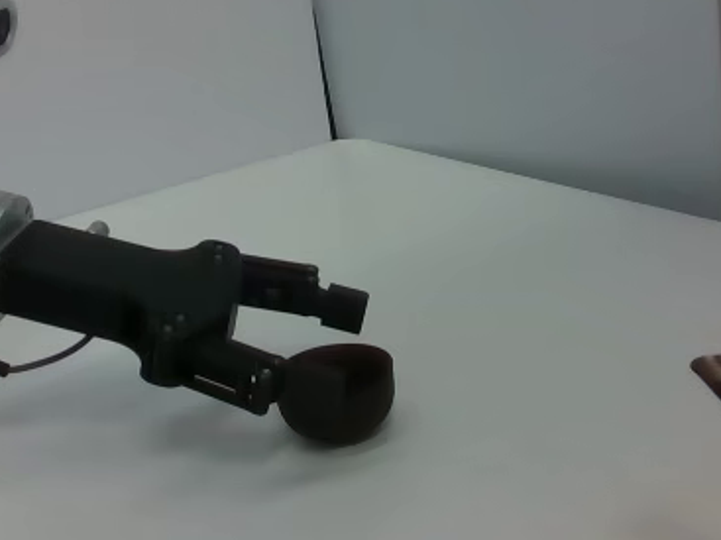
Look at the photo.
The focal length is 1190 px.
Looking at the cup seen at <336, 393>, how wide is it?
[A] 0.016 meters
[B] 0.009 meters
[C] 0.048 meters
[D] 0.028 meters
C
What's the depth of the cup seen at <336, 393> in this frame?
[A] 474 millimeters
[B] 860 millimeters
A
